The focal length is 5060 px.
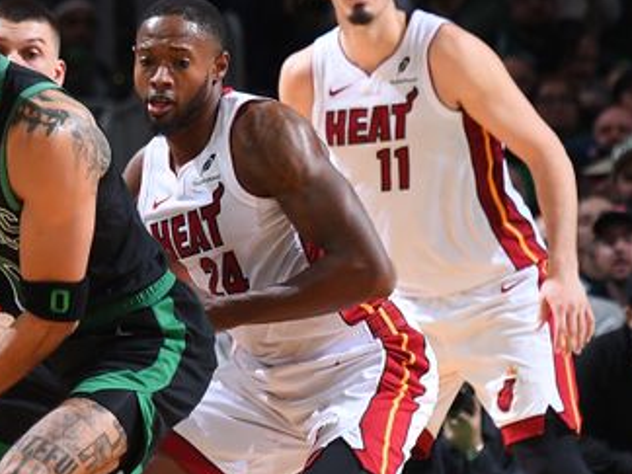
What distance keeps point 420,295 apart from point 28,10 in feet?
5.56

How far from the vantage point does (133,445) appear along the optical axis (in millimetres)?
9769

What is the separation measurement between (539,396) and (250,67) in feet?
39.5

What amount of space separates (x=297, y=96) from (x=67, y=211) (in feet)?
12.0

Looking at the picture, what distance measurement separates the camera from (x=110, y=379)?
32.0 ft

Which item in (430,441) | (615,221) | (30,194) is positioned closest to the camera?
(30,194)

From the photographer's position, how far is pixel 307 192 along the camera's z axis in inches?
406

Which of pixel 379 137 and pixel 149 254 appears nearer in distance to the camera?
pixel 149 254

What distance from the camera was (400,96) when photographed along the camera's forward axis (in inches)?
503

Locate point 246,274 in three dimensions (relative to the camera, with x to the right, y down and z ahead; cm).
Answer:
(-15, 8, 1086)

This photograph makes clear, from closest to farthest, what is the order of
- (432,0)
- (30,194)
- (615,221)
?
(30,194) < (615,221) < (432,0)

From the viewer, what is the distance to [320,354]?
10917 millimetres

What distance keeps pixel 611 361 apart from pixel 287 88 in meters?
4.66

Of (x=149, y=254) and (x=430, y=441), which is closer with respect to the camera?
(x=149, y=254)

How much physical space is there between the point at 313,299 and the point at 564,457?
8.42 feet

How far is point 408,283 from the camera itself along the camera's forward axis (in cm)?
1297

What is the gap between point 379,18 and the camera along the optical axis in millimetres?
12726

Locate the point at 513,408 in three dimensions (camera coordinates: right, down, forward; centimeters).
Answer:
(50, 43, 1273)

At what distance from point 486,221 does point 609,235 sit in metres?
5.77

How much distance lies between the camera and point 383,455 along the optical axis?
421 inches

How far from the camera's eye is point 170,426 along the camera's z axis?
32.9 feet

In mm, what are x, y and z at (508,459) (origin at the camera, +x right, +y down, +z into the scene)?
(670, 775, 17659)

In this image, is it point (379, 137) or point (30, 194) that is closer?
point (30, 194)
